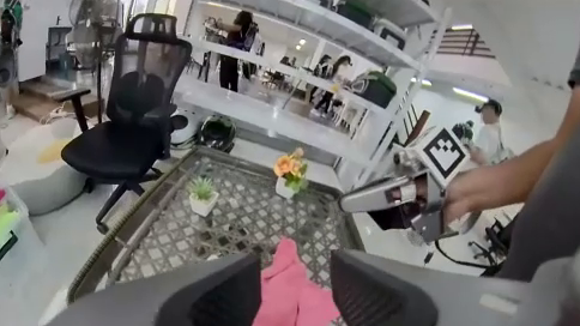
**Would you say the small potted plant at 204,197 is wider than 15 cm?**
Nope.

**the depth at the small potted plant at 204,197? [centimetres] Number only.**
39.0

**How far away does the pink cloth at 296,307 sit from the point where this was shot? [centimetres] Number only.**
28.1

**Please give distance of the pink cloth at 296,307 from the small potted plant at 204,197. [centimetres] Number only.**
30.5

